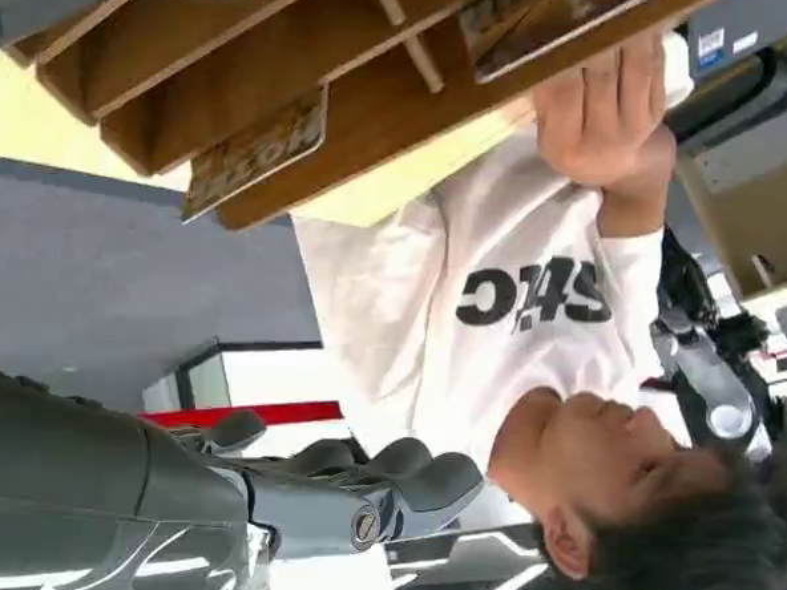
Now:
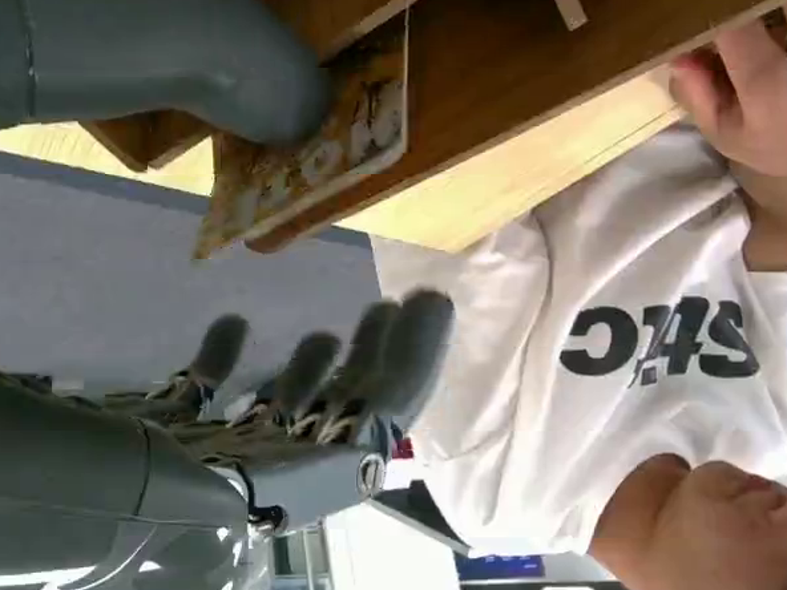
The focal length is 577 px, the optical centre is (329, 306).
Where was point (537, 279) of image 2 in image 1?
[436, 248]
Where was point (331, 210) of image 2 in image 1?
[291, 204]
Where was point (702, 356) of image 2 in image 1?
[567, 306]
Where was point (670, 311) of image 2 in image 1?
[541, 270]
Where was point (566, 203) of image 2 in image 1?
[459, 182]
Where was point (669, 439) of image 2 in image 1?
[543, 374]
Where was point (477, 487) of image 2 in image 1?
[396, 424]
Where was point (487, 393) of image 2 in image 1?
[399, 346]
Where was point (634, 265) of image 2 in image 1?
[513, 233]
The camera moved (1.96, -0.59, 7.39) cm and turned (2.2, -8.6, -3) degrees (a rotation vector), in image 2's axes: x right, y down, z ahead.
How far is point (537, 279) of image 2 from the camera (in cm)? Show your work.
Match in image 1: (436, 248)
Lens distortion: small
With the camera's turn undone = (436, 248) rotated by (-2.2, 8.6, 3) degrees = (531, 277)
Disparity in x = 531 − 537 = -6 px, too small to triangulate
Depth by eye ≈ 48.9 cm
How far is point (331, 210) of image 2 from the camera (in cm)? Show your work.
Match in image 1: (291, 204)
Lens distortion: small
With the camera's turn undone = (291, 204) rotated by (-2.2, 8.6, 3) degrees = (383, 227)
Disparity in x = 383 − 331 = 52 px
Pixels from centre = 383 − 329 = 54 px
Depth = (focal length × move right − pixels from centre × move ahead) / disparity = (577 × 1.96 − 54 × 7.39) / 52 = (1130.92 − 399.06) / 52 = 731.86 / 52 = 14.1 cm
